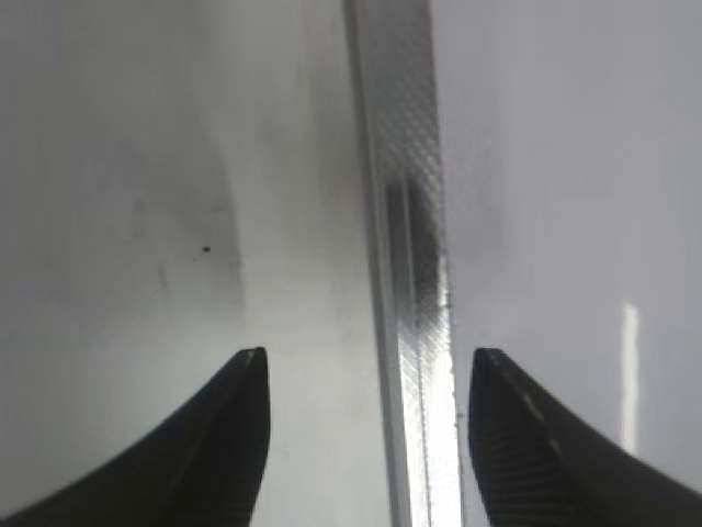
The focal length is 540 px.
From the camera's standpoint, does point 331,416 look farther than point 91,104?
Yes

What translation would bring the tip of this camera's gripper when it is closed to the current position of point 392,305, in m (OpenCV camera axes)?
(0.008, -0.019, 0.024)

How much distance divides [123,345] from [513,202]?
0.107 m

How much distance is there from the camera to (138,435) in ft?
0.466

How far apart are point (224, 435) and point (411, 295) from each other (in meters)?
0.070

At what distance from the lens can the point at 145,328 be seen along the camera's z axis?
0.447ft

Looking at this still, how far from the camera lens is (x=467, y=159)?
0.138 meters

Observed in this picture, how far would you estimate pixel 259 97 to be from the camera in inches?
5.08

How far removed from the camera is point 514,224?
0.144 meters

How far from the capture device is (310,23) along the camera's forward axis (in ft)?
0.421

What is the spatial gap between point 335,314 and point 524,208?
58 mm

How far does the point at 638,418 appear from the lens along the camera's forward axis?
0.164 meters

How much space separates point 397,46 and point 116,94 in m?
0.066

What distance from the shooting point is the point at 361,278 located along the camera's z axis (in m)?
0.143

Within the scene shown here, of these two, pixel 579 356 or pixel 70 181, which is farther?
pixel 579 356

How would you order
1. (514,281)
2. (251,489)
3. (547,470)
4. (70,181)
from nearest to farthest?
(547,470) → (251,489) → (70,181) → (514,281)

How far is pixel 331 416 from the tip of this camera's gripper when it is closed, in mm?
34

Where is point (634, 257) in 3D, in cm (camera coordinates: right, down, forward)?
(8.0, 0.3, 15.3)

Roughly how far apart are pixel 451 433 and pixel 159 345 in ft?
0.272

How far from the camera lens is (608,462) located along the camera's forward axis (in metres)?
0.075

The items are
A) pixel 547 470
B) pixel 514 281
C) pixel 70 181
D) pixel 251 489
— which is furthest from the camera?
pixel 514 281

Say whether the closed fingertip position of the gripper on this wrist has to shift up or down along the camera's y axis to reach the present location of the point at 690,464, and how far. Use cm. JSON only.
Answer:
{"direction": "down", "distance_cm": 3.4}

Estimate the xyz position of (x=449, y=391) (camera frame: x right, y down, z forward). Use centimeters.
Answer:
(2.7, 4.0, 14.9)

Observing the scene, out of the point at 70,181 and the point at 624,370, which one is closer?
the point at 70,181

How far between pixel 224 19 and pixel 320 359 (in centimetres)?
8.8

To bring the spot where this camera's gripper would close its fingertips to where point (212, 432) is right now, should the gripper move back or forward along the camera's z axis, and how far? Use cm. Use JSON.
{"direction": "back", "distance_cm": 3.6}

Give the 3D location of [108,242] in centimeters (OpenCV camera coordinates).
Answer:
(-5.8, -0.1, 13.0)
